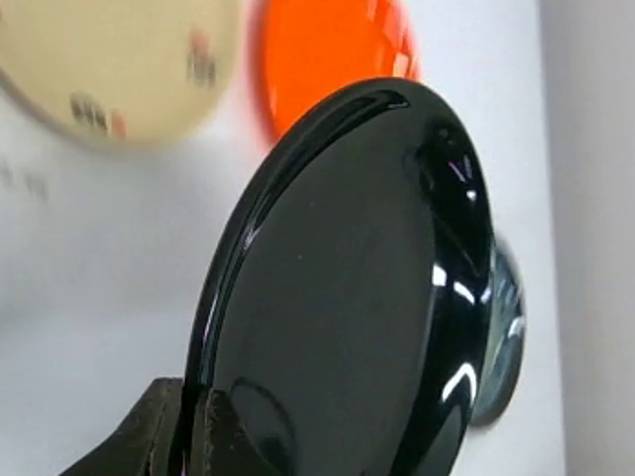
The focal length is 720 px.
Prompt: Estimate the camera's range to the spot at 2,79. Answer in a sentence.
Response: The spot at 2,79 has a depth from the camera of 28.4 centimetres.

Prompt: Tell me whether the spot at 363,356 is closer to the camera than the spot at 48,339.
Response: Yes

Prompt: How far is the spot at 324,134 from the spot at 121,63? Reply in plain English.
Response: Straight-line distance, the spot at 324,134 to the spot at 121,63: 18.6 centimetres.

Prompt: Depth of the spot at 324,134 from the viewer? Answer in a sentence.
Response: The spot at 324,134 appears at a camera distance of 17.7 centimetres.

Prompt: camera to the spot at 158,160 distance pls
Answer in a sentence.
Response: The distance between the lens and the spot at 158,160 is 34.5 centimetres.

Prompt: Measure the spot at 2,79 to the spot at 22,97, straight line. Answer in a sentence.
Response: The spot at 2,79 and the spot at 22,97 are 1.1 centimetres apart.

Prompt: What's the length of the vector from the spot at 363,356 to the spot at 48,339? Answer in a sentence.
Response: The spot at 363,356 and the spot at 48,339 sit about 14.8 centimetres from each other.

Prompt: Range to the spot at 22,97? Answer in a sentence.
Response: In camera coordinates, the spot at 22,97 has a depth of 29.0 centimetres.

